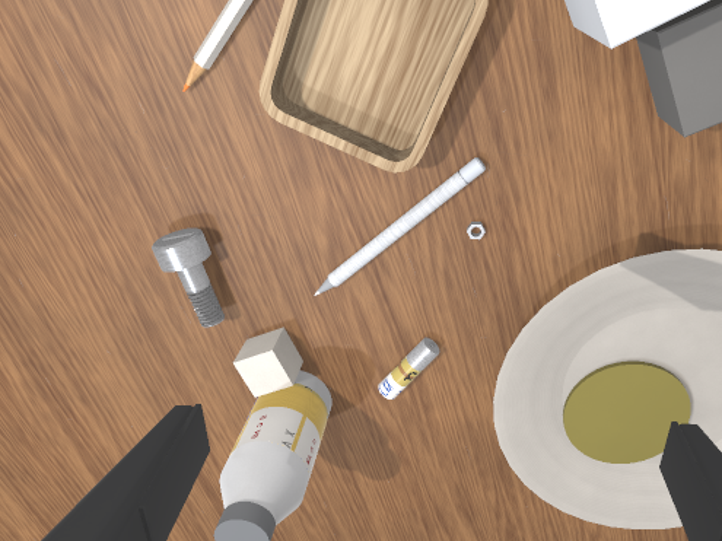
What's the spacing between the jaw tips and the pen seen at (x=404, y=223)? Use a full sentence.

The distance from the fingertips to the pen seen at (x=404, y=223) is 25.5cm.

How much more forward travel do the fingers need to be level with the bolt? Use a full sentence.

To be level with the bolt, the gripper must still advance 23.9cm.

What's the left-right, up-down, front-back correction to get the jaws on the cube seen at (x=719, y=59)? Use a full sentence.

Using the gripper's own axes, the move from the fingertips to the cube seen at (x=719, y=59) is 12.4cm right, 4.7cm up and 20.5cm forward.

